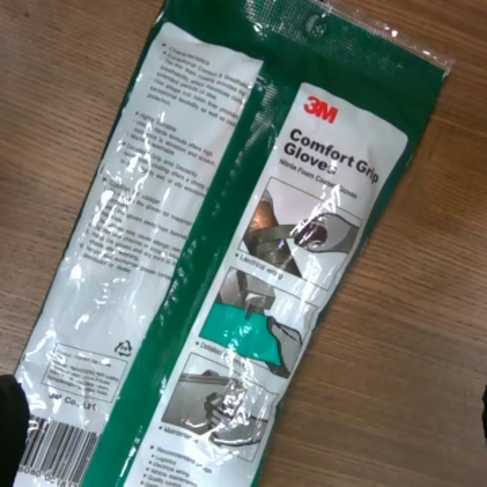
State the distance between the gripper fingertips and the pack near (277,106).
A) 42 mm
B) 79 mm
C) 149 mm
C)
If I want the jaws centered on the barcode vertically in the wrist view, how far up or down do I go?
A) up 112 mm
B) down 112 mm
B)
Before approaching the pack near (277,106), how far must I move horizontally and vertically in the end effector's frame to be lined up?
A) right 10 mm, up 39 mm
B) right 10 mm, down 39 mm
A)
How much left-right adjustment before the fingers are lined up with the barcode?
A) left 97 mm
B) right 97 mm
A)
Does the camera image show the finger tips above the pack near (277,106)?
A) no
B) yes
A)
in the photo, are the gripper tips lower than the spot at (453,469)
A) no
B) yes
A)
